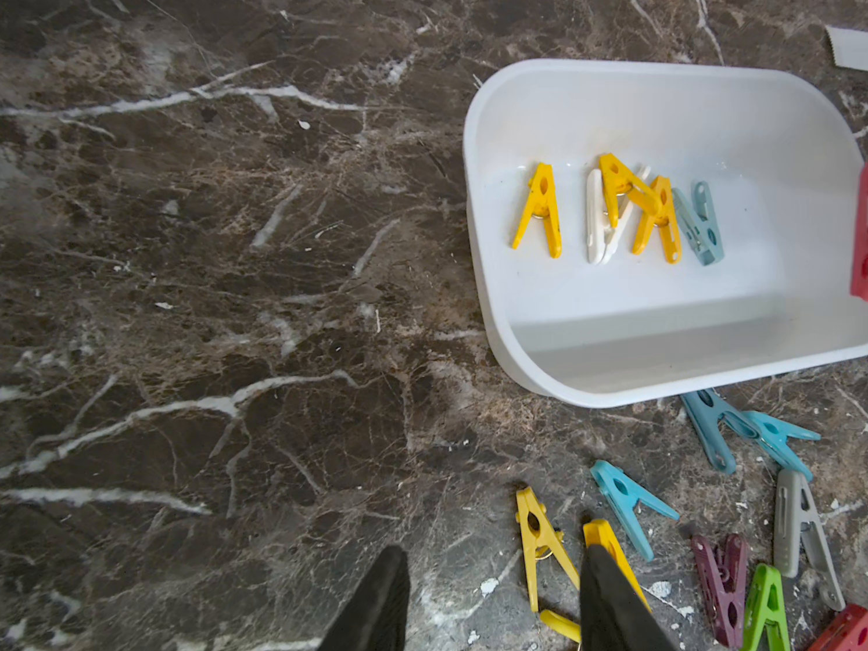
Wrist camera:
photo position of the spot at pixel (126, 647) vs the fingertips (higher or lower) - lower
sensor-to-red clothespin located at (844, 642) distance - 23 centimeters
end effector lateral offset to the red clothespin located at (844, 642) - right by 21 centimeters
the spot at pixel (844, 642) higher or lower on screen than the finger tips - lower
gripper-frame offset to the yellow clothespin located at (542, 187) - right by 3 centimeters, up by 6 centimeters and forward by 20 centimeters
